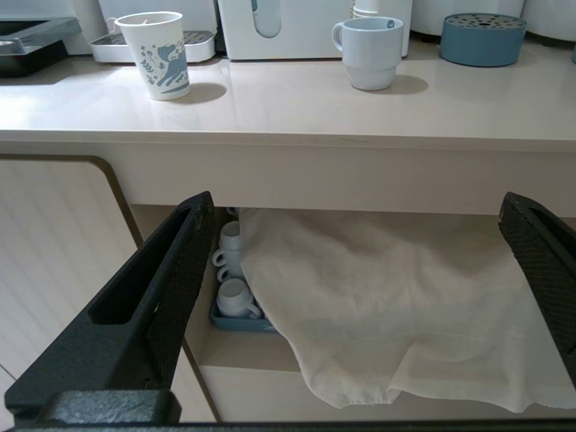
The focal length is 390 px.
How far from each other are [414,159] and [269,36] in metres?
0.322

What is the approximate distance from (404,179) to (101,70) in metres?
0.497

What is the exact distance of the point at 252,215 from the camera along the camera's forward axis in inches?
30.86

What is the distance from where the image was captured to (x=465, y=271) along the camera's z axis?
641 mm

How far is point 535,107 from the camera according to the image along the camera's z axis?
1.410 ft

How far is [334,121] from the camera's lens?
0.430m

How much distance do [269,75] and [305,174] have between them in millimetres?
197

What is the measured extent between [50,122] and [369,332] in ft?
1.954

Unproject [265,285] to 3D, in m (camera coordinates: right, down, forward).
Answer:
(-0.040, 0.130, 0.737)

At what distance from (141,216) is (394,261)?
1.353 ft

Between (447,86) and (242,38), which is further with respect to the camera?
(242,38)

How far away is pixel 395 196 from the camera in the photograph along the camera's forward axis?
0.445 m

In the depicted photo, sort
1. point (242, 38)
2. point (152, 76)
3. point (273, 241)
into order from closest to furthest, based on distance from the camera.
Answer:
point (152, 76), point (242, 38), point (273, 241)

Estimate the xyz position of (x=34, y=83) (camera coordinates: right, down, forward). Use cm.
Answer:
(-36.4, -19.2, 60.0)

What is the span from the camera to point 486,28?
0.519 metres

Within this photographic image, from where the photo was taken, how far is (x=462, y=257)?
0.648 m

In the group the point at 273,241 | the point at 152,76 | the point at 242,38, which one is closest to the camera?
the point at 152,76

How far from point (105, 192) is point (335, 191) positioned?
278 mm

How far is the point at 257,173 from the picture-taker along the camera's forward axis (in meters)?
0.454

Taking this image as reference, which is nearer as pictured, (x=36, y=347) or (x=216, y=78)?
(x=216, y=78)

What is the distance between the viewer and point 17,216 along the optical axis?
1.806 feet

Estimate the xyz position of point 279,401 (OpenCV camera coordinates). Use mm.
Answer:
(-15, 383, 803)

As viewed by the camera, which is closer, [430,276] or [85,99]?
[85,99]
